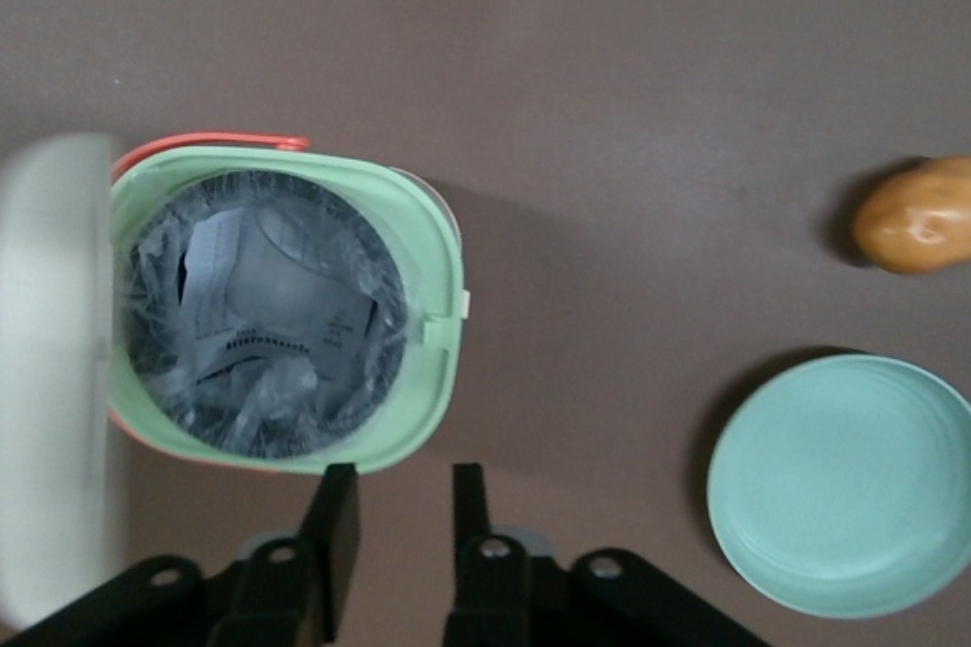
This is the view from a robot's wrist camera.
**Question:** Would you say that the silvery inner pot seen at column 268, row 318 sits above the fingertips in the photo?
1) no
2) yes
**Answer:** 2) yes

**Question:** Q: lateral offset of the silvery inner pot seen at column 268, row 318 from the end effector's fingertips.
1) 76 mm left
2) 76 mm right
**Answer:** 1) 76 mm left

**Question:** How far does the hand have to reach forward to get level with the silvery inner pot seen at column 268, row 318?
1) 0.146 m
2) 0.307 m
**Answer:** 1) 0.146 m

